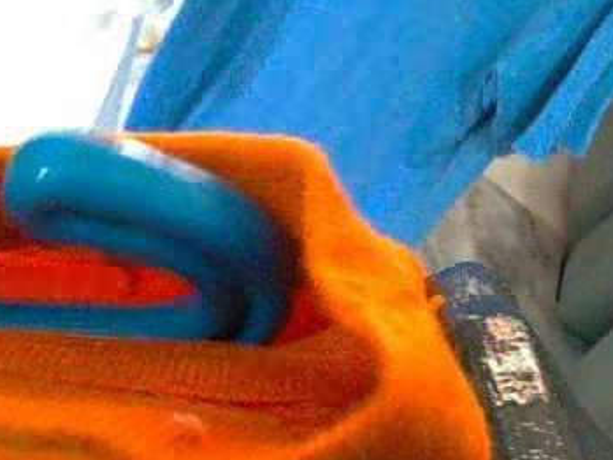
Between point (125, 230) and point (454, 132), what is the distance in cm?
61.0

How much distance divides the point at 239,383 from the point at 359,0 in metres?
0.650

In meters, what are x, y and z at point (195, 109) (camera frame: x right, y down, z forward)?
(-0.127, -0.139, 0.836)

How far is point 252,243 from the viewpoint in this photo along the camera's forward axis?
0.223 feet

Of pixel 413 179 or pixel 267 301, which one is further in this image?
pixel 413 179

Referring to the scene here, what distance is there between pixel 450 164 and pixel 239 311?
61.6cm

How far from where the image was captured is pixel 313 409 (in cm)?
6.3

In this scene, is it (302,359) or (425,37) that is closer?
(302,359)

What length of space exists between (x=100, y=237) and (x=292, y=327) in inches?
0.82

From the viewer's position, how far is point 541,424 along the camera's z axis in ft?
0.198

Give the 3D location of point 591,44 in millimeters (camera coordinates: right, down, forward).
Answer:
(220, -143, 540)

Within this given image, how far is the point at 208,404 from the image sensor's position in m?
0.065

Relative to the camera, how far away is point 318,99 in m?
0.719

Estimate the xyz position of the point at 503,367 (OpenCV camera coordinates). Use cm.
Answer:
(1.8, 1.3, 6.5)

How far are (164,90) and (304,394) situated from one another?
786 mm

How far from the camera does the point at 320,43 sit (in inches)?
27.80

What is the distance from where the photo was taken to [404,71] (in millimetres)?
660

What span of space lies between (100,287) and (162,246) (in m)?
0.017

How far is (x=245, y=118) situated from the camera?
780mm

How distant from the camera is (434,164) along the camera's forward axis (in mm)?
676

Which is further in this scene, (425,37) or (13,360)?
(425,37)
